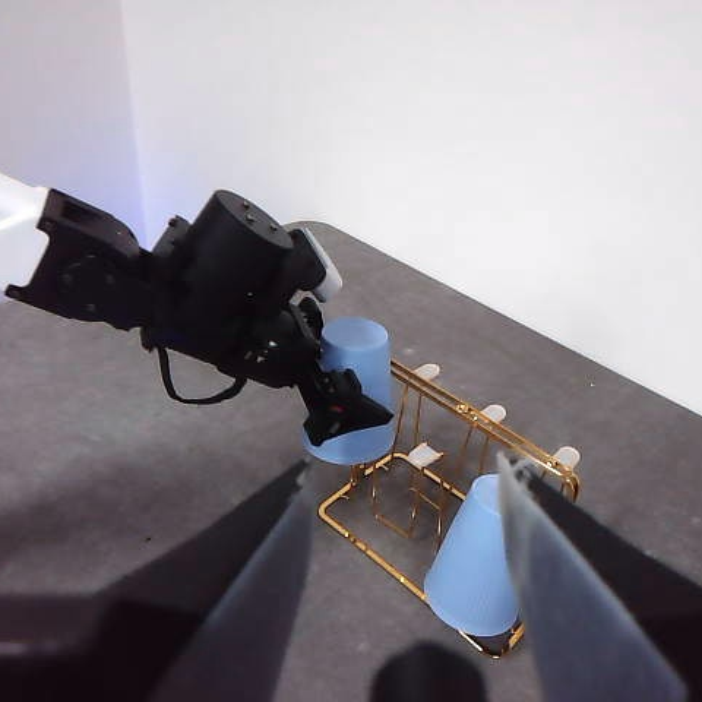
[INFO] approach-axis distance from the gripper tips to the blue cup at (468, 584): 30 centimetres
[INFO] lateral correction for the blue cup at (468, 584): Right
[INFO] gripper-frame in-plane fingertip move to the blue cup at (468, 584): Right 4 centimetres; down 28 centimetres
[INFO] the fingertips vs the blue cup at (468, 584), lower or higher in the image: Higher
